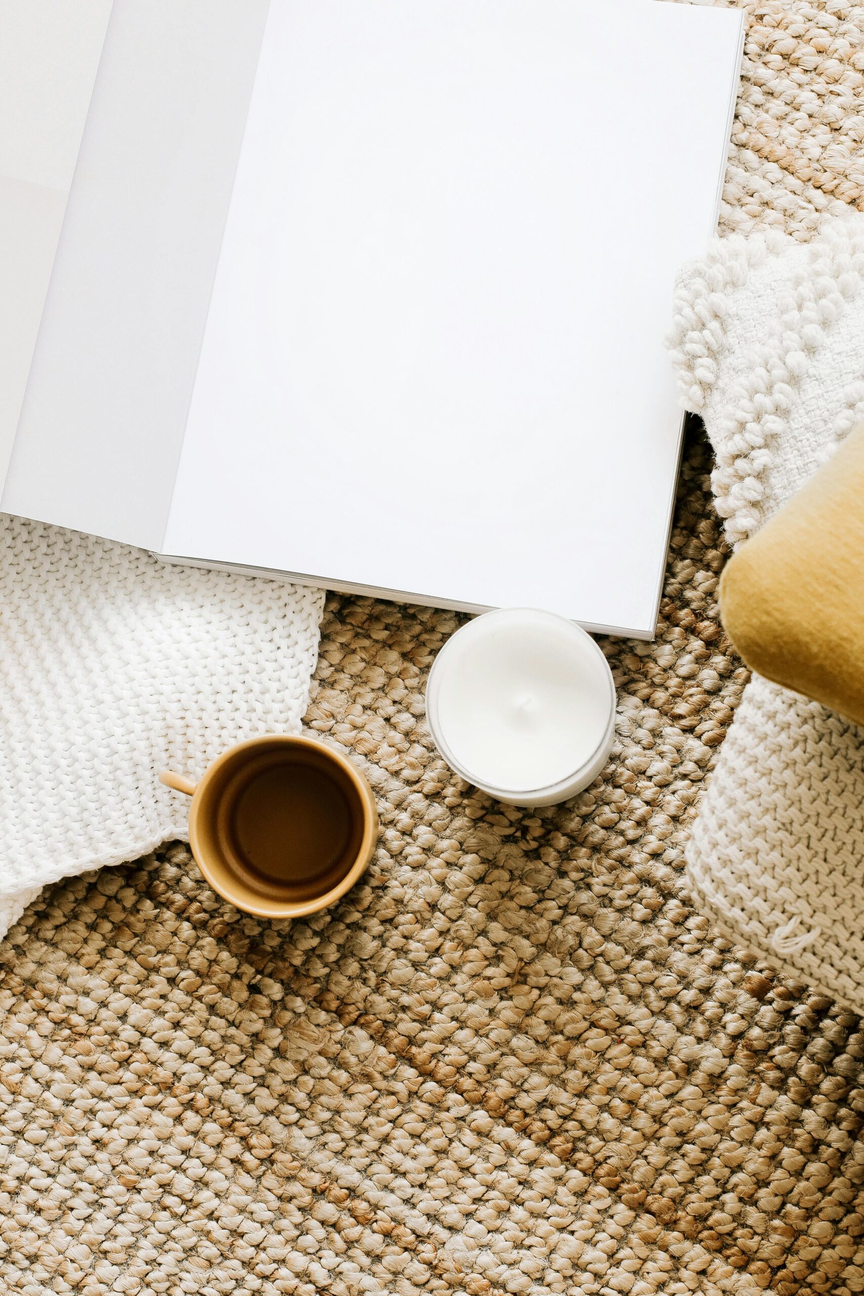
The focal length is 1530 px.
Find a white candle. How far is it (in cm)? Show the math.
Pixel: (522, 706)
Opposite edges: (473, 621), (574, 795)
Size in pixels = √((574 − 473)² + (795 − 621)²) = 201 px
Physical size ≈ 8.4 cm
Distance = focal length × physical size ÷ size in pixels = 1530 × 8.4 ÷ 201 = 63.9 cm
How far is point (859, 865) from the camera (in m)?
0.557
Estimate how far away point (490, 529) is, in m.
0.659
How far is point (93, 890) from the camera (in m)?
0.699
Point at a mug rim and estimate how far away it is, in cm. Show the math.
Pixel: (362, 848)
Opposite edges: (228, 748), (343, 894)
Size in pixels = √((343 − 228)² + (894 − 748)²) = 186 px
Physical size ≈ 7.9 cm
Distance = focal length × physical size ÷ size in pixels = 1530 × 7.9 ÷ 186 = 65.0 cm
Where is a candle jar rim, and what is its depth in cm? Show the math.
Pixel: (550, 788)
Opposite edges: (465, 622), (569, 796)
Size in pixels = √((569 − 465)² + (796 − 622)²) = 203 px
Physical size ≈ 8.4 cm
Distance = focal length × physical size ÷ size in pixels = 1530 × 8.4 ÷ 203 = 63.3 cm
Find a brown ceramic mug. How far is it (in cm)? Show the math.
Pixel: (281, 826)
Opposite edges: (160, 779), (372, 849)
Size in pixels = √((372 − 160)² + (849 − 779)²) = 223 px
Physical size ≈ 9.7 cm
Distance = focal length × physical size ÷ size in pixels = 1530 × 9.7 ÷ 223 = 66.6 cm
